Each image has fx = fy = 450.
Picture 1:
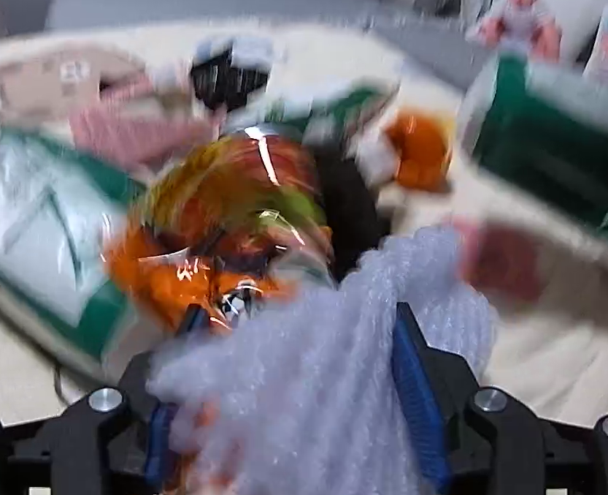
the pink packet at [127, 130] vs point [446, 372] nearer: Point [446, 372]
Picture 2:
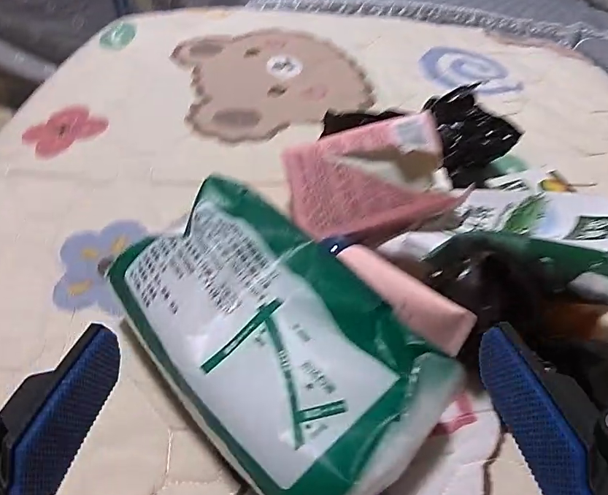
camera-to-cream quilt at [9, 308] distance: 23.2 cm
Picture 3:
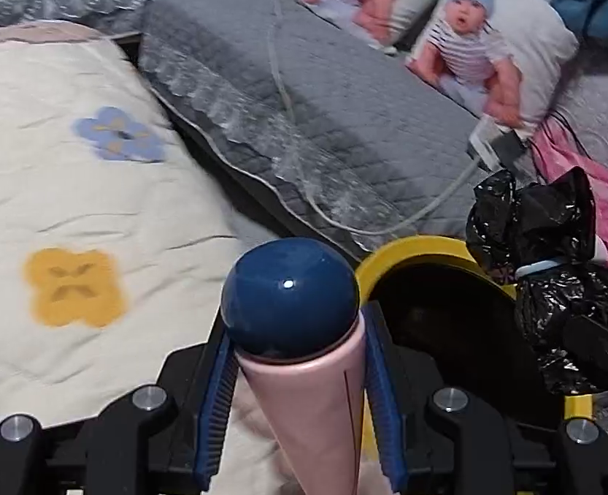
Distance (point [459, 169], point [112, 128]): 60.7 cm
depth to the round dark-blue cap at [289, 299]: 9.8 cm
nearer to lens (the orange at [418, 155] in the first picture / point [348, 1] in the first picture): The orange at [418, 155] in the first picture
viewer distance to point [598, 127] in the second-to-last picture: 37.9 cm
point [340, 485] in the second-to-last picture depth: 14.0 cm
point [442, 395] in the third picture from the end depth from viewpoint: 8.3 cm
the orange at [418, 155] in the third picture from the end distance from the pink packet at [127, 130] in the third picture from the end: 20.9 cm
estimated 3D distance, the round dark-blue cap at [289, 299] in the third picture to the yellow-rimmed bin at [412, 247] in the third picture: 33.6 cm
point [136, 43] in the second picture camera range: 48.8 cm
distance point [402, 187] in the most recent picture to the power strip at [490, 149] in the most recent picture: 23.2 cm
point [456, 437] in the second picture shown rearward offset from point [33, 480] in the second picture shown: 13.0 cm
